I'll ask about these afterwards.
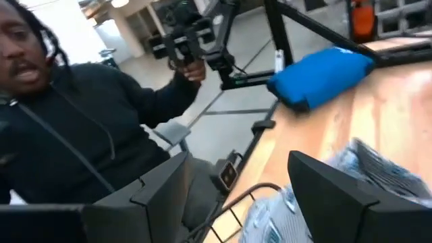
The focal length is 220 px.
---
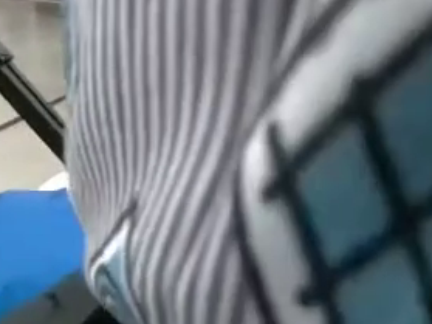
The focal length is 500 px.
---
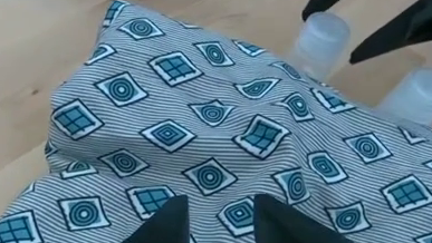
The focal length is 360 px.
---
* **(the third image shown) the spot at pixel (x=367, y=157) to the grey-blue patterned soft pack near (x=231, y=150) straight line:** 0.070 m.
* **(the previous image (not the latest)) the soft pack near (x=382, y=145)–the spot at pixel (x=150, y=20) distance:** 0.031 m.
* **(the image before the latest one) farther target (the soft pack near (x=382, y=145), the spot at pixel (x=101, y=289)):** The spot at pixel (x=101, y=289).
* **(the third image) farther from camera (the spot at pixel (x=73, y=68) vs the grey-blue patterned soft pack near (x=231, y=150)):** The spot at pixel (x=73, y=68).
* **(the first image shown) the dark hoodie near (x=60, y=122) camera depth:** 0.495 m.
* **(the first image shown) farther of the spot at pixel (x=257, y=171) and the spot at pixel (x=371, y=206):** The spot at pixel (x=257, y=171).
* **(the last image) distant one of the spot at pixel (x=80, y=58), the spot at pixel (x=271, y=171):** The spot at pixel (x=80, y=58).
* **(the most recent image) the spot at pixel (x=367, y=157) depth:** 0.181 m.
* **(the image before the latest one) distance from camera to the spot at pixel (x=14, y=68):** 0.489 m.
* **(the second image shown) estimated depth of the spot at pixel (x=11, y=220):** 0.436 m.
